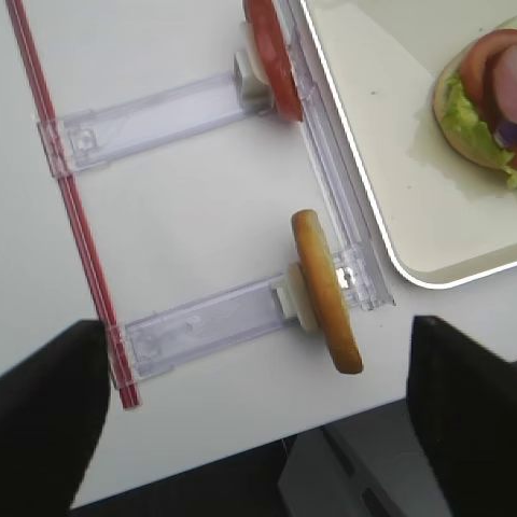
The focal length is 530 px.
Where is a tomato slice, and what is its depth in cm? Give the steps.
Position in the image: (270, 55)
Edge pixels: (260, 63), (287, 56)
Size in pixels = √((287 - 260)² + (63 - 56)²) = 28 px
True size ≈ 1.6 cm
Distance = focal length · true size / size in pixels = 530 · 1.6 / 28 = 30.3 cm
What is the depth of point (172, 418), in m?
0.337
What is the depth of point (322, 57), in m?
0.341
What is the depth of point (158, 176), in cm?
35.1
